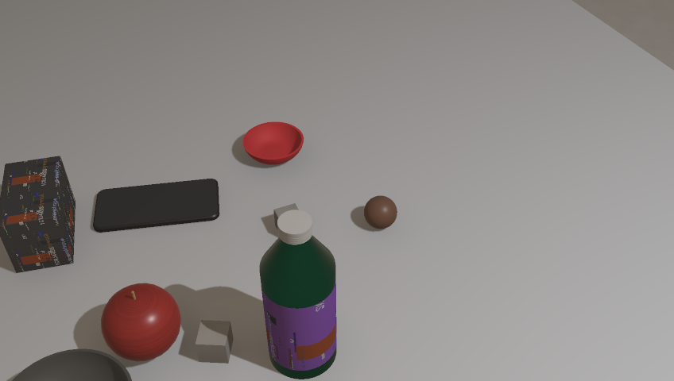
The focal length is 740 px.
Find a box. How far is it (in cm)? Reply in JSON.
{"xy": [37, 214], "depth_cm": 80.5}
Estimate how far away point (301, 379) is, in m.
0.735
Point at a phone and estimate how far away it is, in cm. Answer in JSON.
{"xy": [156, 205], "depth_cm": 91.3}
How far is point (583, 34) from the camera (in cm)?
122.5
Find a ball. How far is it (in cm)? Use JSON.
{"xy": [380, 212], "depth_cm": 86.4}
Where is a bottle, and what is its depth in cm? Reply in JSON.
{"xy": [299, 299], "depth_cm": 65.4}
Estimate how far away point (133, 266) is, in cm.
85.0
